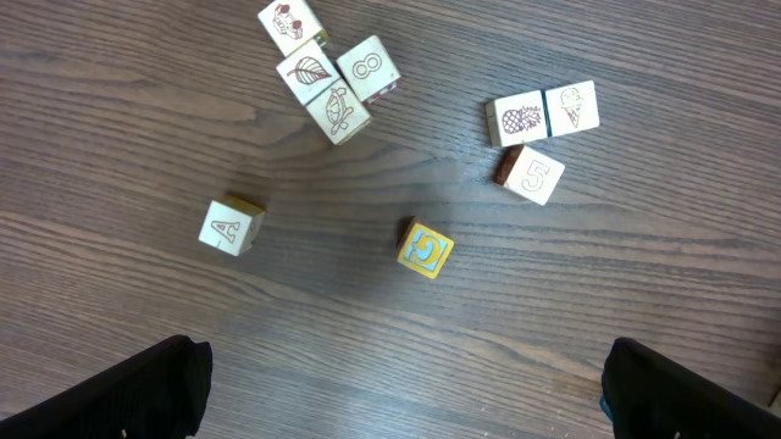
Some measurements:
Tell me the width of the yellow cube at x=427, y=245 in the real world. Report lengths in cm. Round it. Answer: 3 centimeters
